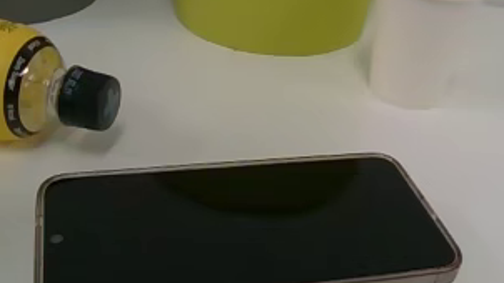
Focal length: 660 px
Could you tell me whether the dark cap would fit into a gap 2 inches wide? Yes
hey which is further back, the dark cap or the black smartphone The dark cap
